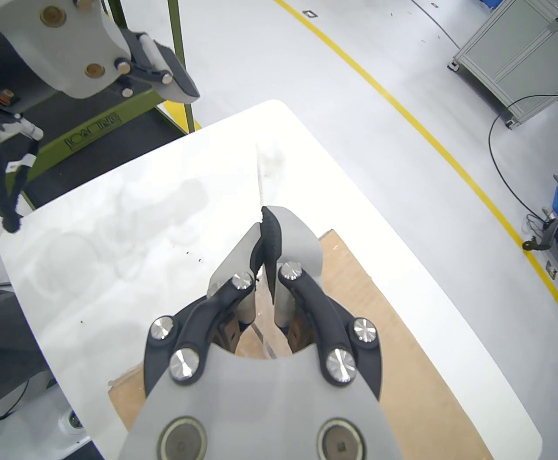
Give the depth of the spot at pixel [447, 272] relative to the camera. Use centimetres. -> 113.4
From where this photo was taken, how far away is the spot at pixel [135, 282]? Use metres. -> 0.302
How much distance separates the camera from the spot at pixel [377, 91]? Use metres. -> 1.561
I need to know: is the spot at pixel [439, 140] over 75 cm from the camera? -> Yes
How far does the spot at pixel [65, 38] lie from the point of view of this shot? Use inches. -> 3.9
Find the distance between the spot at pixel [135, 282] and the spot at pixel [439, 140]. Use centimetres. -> 207.8
